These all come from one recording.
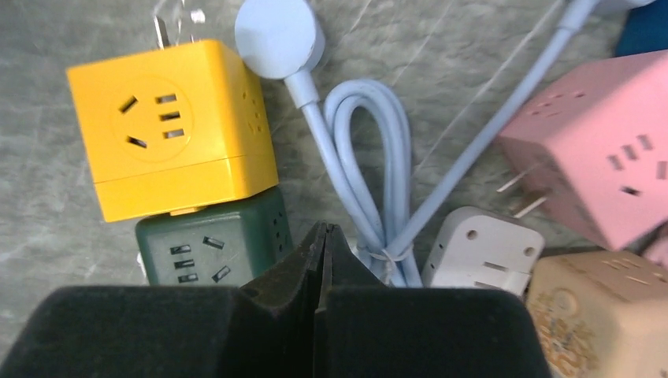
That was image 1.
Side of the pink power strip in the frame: right.
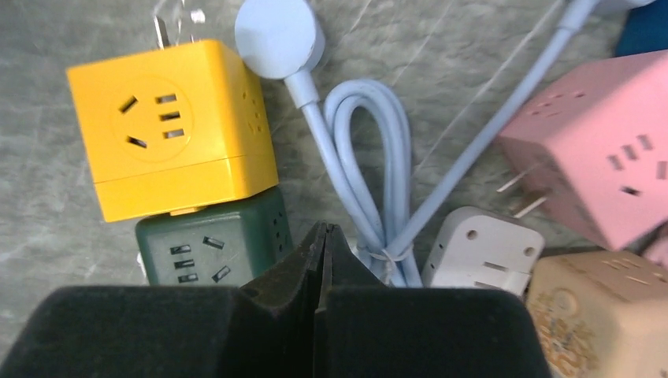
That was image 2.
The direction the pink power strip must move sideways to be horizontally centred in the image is left.
